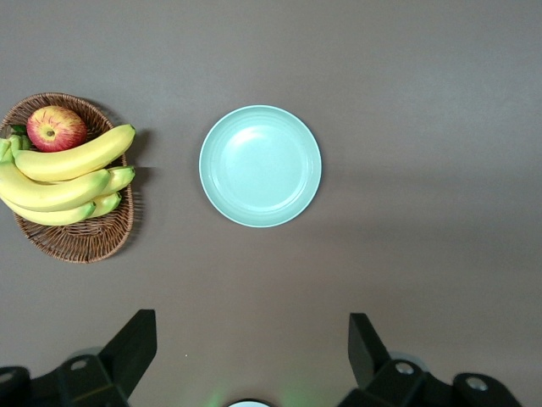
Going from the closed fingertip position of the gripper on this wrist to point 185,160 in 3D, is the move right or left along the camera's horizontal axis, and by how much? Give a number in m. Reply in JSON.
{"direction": "left", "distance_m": 0.138}

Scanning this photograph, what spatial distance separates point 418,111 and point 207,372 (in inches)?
24.43

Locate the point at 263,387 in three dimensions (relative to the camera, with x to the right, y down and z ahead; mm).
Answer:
(-20, 363, 656)

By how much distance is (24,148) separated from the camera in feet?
1.619

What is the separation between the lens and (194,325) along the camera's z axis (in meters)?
0.626

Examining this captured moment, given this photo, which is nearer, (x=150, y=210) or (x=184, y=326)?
(x=150, y=210)

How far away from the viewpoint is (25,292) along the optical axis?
0.611 m

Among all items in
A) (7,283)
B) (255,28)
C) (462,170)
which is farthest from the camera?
(7,283)

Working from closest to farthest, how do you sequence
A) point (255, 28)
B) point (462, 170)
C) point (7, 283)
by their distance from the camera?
1. point (255, 28)
2. point (462, 170)
3. point (7, 283)

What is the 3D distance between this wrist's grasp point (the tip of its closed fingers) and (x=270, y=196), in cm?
40.8

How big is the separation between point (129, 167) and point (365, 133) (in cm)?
38.4

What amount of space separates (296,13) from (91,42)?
0.326 metres

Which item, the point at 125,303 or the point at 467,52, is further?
the point at 125,303

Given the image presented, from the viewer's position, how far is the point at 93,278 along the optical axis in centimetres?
60.4

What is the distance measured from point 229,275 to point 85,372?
507 mm

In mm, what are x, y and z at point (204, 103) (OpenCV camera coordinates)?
(-113, -168, 534)

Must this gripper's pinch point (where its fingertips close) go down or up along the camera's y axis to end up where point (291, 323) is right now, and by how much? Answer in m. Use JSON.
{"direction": "down", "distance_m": 0.159}

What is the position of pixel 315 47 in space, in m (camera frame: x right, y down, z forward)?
(0.066, -0.252, 0.514)

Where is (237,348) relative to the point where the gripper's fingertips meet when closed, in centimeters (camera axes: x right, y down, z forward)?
(-6.0, 21.3, 47.2)

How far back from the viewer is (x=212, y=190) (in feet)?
1.797

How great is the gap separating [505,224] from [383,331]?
29.4cm

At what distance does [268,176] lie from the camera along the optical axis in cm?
55.8

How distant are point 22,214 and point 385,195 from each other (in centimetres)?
57.9

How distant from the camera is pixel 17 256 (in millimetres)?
595

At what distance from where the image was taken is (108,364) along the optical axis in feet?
0.369

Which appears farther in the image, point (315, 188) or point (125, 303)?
point (125, 303)

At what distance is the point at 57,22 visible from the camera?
1.660 ft
